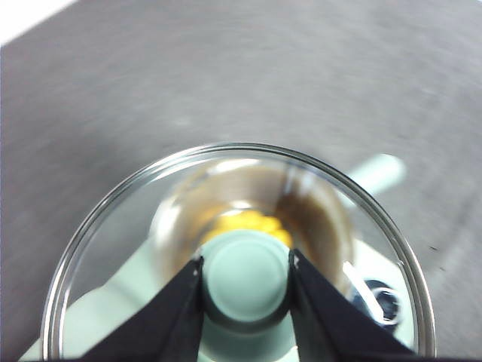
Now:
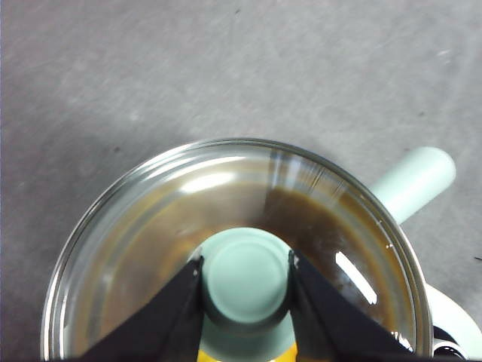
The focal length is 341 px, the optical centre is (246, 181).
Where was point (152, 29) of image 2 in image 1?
[201, 59]
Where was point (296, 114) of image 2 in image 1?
[303, 129]
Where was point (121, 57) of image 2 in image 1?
[177, 78]
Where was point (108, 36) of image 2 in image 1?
[169, 62]
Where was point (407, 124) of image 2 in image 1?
[389, 143]
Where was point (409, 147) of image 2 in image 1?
hidden
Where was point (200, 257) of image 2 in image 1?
on the gripper
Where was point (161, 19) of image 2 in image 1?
[208, 52]
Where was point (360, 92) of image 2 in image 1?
[355, 116]
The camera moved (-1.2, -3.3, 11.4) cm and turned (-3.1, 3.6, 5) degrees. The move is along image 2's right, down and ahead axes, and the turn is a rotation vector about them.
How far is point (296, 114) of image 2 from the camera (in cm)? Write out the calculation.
Same point in image 1: (303, 129)
Lens distortion: small
Corrected for the turn = (303, 129) rotated by (3.1, -3.6, -5) degrees = (276, 107)
Parallax in x = 276 - 296 = -20 px
Pixels from centre = 276 - 246 = 30 px
Depth = (focal length × move right - pixels from centre × move ahead) / parallax = (341 × (-1.2) - 30 × 11.4) / (-20) = (-409.2 - 342) / (-20) = -751.2 / (-20) = 37.6 cm
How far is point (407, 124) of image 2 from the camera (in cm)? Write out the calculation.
Same point in image 1: (389, 143)
Lens distortion: small
Corrected for the turn = (389, 143) rotated by (3.1, -3.6, -5) degrees = (361, 114)
Parallax in x = 361 - 407 = -46 px
Pixels from centre = 361 - 246 = 115 px
Depth = (focal length × move right - pixels from centre × move ahead) / parallax = (341 × (-1.2) - 115 × 11.4) / (-46) = (-409.2 - 1311) / (-46) = -1720.2 / (-46) = 37.4 cm
